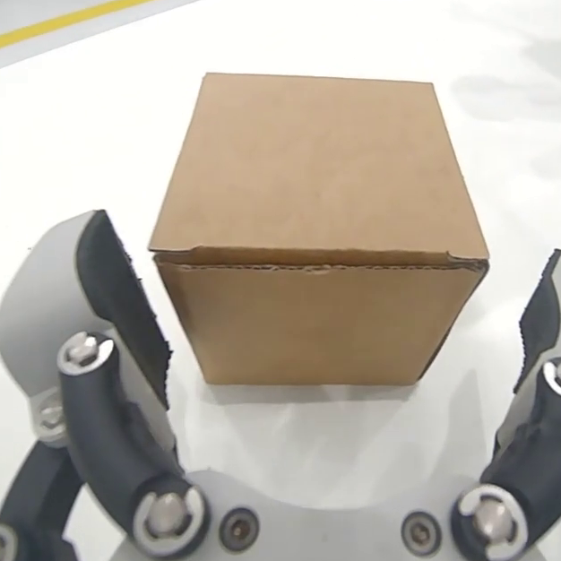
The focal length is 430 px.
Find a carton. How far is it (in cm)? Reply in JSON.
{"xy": [316, 238], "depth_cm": 10.0}
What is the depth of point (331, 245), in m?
0.099
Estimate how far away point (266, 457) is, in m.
0.144
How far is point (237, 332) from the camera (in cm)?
12.5
